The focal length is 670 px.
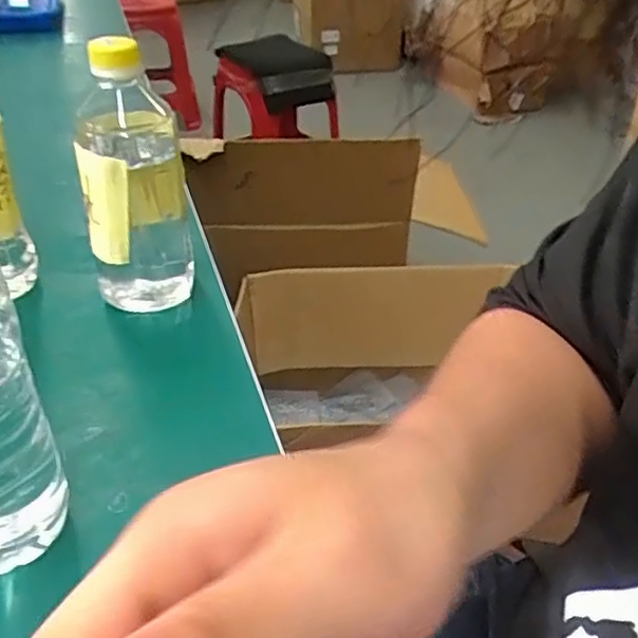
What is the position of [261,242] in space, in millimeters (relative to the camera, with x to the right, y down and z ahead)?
(-106, -141, 1236)

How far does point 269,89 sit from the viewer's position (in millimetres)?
1801

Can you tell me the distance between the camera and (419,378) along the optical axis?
3.915 feet

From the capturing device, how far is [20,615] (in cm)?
32.0

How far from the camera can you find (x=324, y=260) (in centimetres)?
128.1

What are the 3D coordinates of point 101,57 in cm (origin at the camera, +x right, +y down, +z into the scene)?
(-12.6, -15.1, 38.9)

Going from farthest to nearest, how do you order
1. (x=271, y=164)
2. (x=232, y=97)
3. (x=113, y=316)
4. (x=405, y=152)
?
(x=232, y=97) > (x=405, y=152) > (x=271, y=164) > (x=113, y=316)

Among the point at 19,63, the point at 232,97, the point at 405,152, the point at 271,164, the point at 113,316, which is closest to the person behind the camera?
the point at 113,316

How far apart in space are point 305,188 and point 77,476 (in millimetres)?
867

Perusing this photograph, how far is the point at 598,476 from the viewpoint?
301 millimetres

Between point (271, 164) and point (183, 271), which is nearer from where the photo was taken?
point (183, 271)

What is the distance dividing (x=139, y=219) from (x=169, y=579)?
13.75 inches

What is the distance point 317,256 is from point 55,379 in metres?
0.877

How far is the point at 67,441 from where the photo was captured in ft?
1.273

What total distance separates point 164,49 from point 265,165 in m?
1.366

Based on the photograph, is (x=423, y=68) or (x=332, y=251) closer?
(x=332, y=251)

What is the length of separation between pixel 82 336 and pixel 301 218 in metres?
0.784

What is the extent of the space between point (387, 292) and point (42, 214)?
0.675m

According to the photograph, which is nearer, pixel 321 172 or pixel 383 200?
pixel 321 172

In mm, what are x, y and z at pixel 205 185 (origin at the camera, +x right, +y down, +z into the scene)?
(-189, -223, 1120)

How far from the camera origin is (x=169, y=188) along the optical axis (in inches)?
17.93

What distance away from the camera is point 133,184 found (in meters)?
0.429

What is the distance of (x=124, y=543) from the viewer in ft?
0.527
